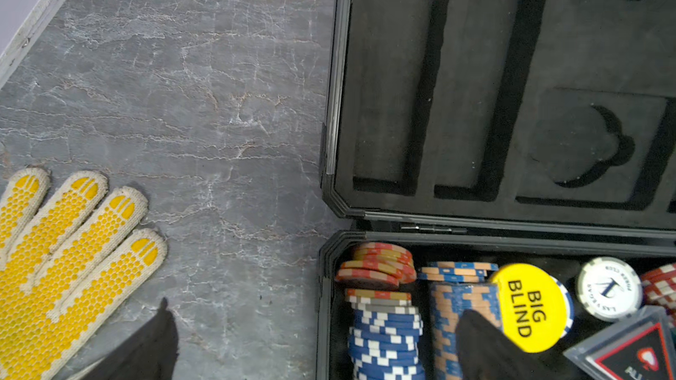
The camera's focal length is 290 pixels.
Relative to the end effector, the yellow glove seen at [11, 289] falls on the left.
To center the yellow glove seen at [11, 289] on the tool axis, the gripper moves 203mm left and 69mm down.
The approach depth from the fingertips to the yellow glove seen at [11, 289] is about 75mm.
